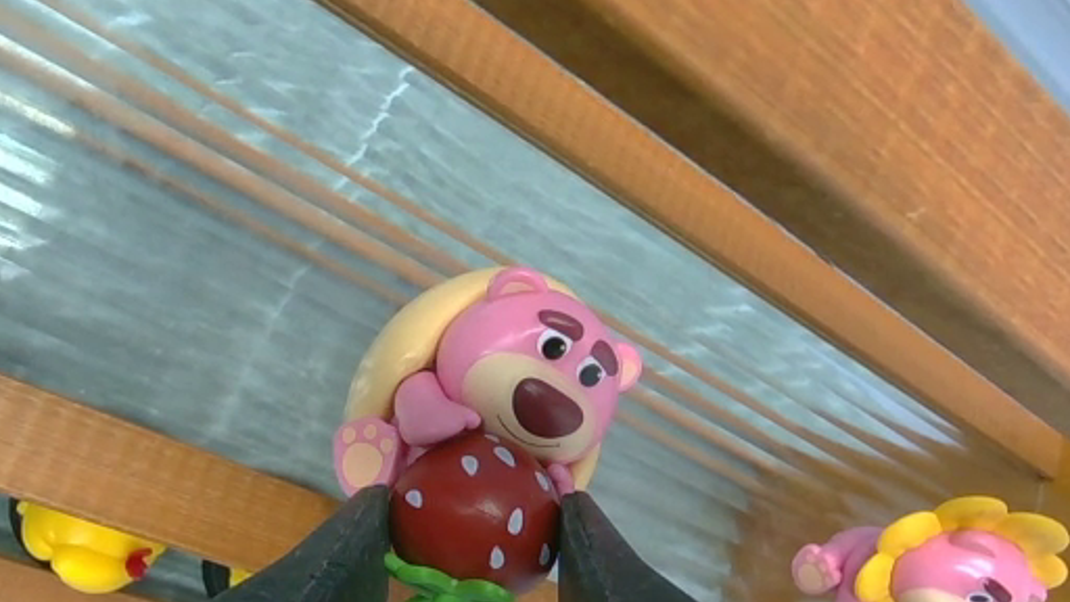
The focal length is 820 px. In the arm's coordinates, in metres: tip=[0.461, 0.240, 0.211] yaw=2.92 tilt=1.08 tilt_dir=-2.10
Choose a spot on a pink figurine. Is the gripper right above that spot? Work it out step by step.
Pink figurine: pixel (928, 582)
Going straight down, the gripper lands at: (471, 507)
Error right in the picture ≈ 0.140 m
Error up in the picture ≈ -0.020 m
Picture right, in the arm's axes = (cos(yaw), sin(yaw)) = (cos(2.92), sin(2.92)) = (-0.976, 0.220)
Picture up, in the arm's axes = (-sin(yaw), cos(yaw)) = (-0.220, -0.976)
Move = error right × picture right + error up × picture up = 0.140 × (-0.976, 0.220) + (-0.020) × (-0.220, -0.976) = (-0.132, 0.050) m
Goal = tip + move = (0.461, 0.240) + (-0.132, 0.050) = (0.329, 0.290) m
Distance to move = √((-0.132)² + 0.050²) = 0.141 m
Lined up (within 0.02 m)? 0.141 ≥ 0.02, so no
